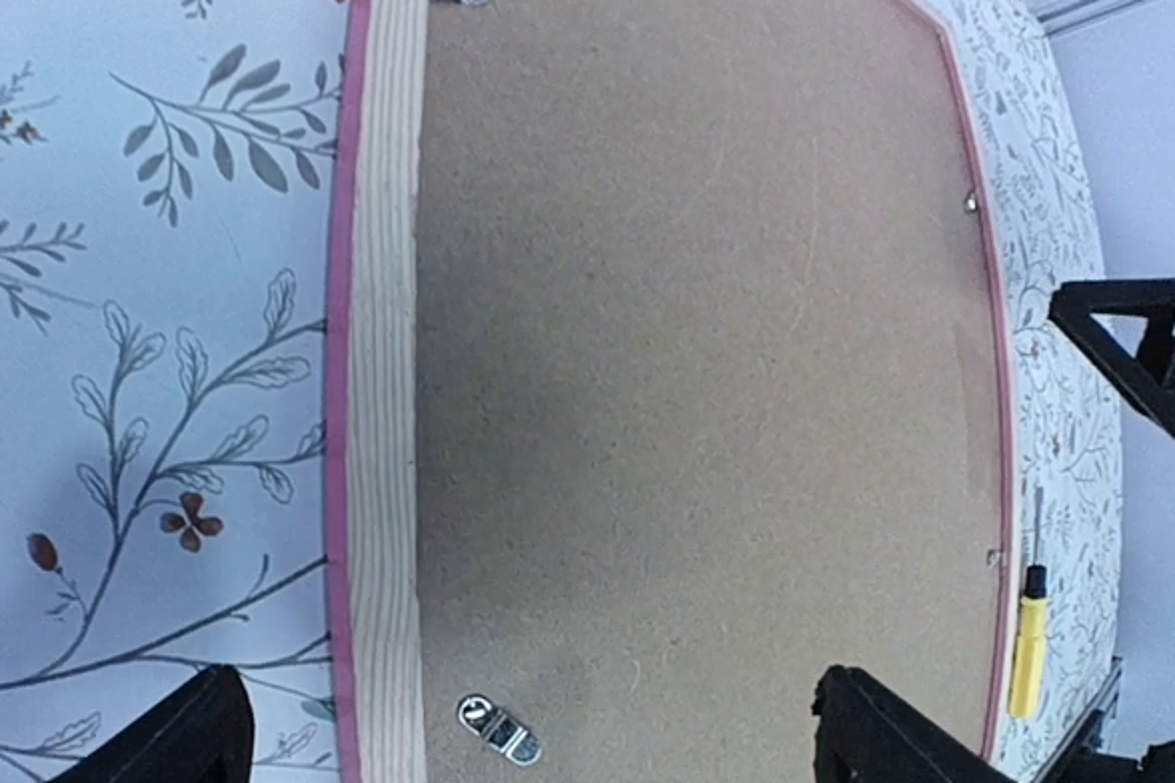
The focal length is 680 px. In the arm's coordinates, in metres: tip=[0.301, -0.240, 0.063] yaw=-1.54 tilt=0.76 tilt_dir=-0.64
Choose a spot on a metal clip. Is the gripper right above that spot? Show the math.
Metal clip: pixel (506, 736)
Going straight down, the gripper lands at: (425, 649)
Error right in the picture ≈ 0.021 m
Error up in the picture ≈ -0.026 m
Picture right, in the arm's axes = (cos(yaw), sin(yaw)) = (cos(-1.54), sin(-1.54)) = (0.031, -1.000)
Picture up, in the arm's axes = (-sin(yaw), cos(yaw)) = (1.000, 0.031)
Move = error right × picture right + error up × picture up = 0.021 × (0.031, -1.000) + (-0.026) × (1.000, 0.031) = (-0.025, -0.022) m
Goal = tip + move = (0.301, -0.240) + (-0.025, -0.022) = (0.276, -0.262) m
Length of the move = √((-0.025)² + (-0.022)²) = 0.033 m
Lined up (within 0.02 m)? 0.033 ≥ 0.02, so no
